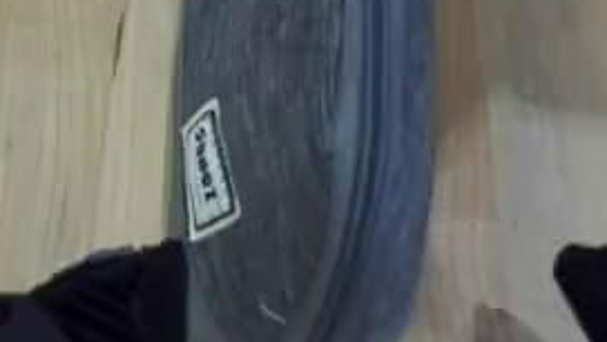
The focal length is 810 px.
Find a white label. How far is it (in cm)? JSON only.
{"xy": [213, 206], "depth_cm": 22.8}
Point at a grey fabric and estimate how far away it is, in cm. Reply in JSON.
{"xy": [309, 16], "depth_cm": 20.0}
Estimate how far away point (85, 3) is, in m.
0.314
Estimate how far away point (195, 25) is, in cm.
25.9
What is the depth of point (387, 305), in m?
0.204
